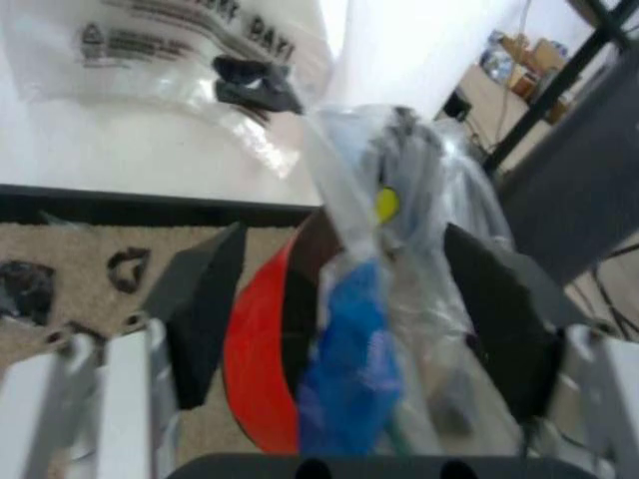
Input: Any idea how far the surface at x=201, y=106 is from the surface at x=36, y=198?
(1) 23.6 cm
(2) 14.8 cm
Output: 1
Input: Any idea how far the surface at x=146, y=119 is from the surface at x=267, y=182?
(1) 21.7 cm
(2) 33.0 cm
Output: 1
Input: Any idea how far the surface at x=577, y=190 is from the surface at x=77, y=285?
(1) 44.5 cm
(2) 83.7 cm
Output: 2
